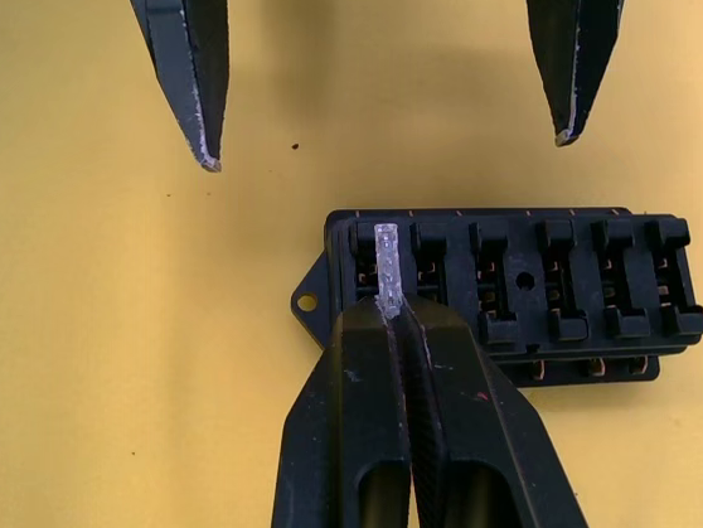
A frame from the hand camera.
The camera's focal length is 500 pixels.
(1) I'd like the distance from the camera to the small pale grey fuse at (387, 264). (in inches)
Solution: 4.1
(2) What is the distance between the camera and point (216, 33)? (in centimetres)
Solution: 11.2
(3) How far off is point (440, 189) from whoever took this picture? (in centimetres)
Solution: 15.1
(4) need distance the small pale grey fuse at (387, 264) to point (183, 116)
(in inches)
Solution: 2.1
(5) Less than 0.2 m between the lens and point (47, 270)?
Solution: Yes.
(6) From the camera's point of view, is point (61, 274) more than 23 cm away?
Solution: No.
